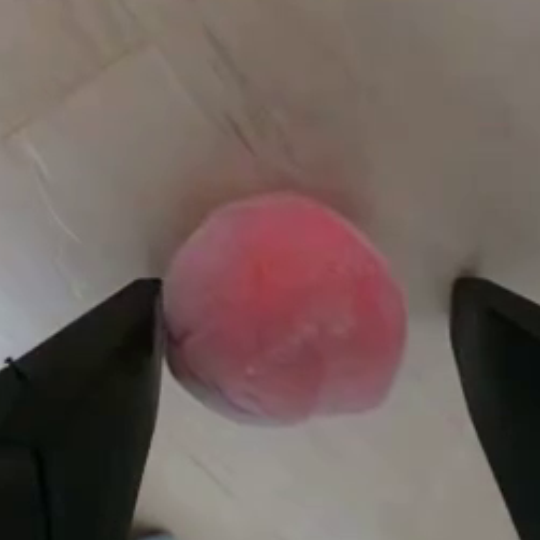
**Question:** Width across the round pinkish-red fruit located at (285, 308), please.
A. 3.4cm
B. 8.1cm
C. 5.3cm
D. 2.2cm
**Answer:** A. 3.4cm

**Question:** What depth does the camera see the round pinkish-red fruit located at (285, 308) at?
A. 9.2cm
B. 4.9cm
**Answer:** A. 9.2cm

